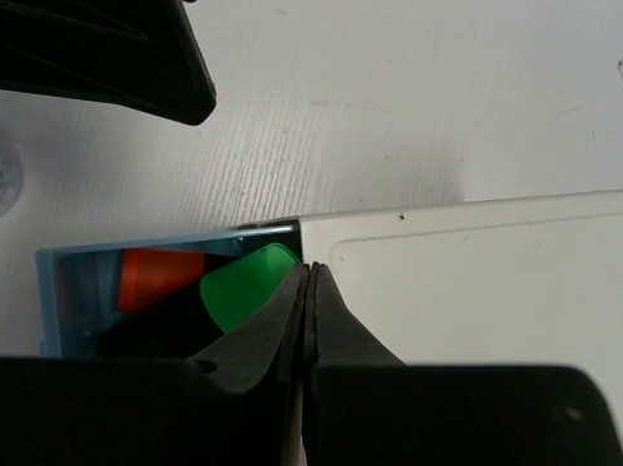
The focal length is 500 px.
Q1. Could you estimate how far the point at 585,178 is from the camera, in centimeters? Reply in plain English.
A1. The distance between the lens and the point at 585,178 is 39.8 cm.

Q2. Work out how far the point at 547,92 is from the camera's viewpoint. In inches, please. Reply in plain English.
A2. Relative to the camera, the point at 547,92 sits at a depth of 15.3 in.

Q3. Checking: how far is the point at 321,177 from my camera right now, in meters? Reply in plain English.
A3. Relative to the camera, the point at 321,177 sits at a depth of 0.333 m.

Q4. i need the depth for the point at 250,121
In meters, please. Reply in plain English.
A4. The distance from the camera to the point at 250,121 is 0.320 m.

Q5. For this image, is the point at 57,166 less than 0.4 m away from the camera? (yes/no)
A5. yes

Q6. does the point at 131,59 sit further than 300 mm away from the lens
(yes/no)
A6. no

